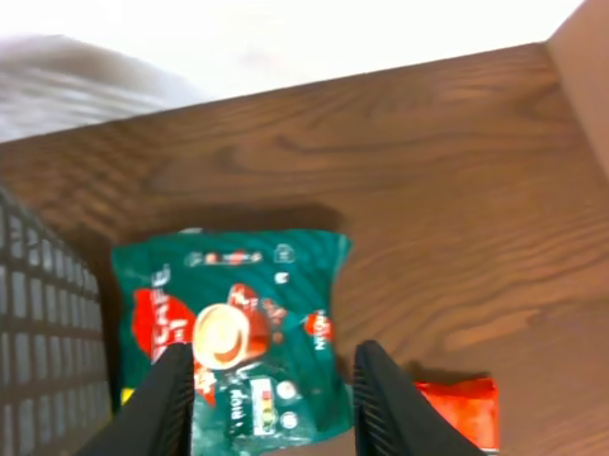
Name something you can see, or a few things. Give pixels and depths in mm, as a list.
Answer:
- green packet [227,331]: 361 mm

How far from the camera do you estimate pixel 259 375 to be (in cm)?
36.0

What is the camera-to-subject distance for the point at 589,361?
1.511ft

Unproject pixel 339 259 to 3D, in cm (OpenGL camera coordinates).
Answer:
(3.5, -3.2, -42.4)

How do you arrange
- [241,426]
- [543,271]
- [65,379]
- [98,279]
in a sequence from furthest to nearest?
[543,271] → [98,279] → [241,426] → [65,379]

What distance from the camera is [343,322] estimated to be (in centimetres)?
44.7

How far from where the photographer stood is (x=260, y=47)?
17.18 inches

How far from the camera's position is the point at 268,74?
0.485m

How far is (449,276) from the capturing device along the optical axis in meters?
0.473

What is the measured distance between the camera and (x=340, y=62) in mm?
501

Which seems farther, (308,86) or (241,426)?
(308,86)

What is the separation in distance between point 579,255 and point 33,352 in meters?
0.547

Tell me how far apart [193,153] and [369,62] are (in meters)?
0.247

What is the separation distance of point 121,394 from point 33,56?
1.099 feet

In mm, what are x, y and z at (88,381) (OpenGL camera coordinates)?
(-177, -126, -326)

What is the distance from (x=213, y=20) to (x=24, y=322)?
30.4 centimetres

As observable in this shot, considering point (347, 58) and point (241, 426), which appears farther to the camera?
point (347, 58)

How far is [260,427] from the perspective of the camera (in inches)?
13.84
